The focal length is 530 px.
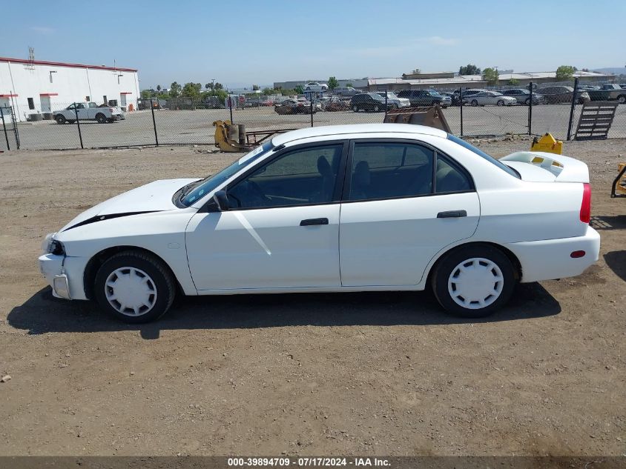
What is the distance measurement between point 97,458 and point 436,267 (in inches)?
113

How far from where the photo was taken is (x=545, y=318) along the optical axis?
4560mm

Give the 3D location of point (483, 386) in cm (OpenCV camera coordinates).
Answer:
(116, 103, 361)

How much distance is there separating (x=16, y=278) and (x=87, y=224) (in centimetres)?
188

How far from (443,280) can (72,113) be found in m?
44.3

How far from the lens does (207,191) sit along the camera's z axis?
454 centimetres

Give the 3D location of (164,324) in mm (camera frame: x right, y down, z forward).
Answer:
(-1299, 790, 4655)

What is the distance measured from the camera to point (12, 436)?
10.8 feet

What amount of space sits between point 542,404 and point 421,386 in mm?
763

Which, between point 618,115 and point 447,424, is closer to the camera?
point 447,424

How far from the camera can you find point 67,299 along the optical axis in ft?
16.3

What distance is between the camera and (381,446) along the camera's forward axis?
3063 millimetres

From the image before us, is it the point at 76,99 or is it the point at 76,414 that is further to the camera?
the point at 76,99

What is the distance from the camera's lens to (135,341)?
4.39 m

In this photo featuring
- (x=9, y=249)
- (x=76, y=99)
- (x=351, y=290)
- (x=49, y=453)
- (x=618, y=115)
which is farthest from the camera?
(x=76, y=99)

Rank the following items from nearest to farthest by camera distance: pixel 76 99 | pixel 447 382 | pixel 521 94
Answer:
pixel 447 382, pixel 521 94, pixel 76 99

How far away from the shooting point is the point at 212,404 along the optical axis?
3515 millimetres

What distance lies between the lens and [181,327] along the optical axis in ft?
15.1

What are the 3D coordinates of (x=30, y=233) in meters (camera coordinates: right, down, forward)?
(-4.07, -0.01, 7.69)

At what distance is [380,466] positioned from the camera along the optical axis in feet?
9.57

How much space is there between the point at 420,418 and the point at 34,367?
9.48 ft

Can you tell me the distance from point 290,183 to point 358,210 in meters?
0.68

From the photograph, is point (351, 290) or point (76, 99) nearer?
point (351, 290)
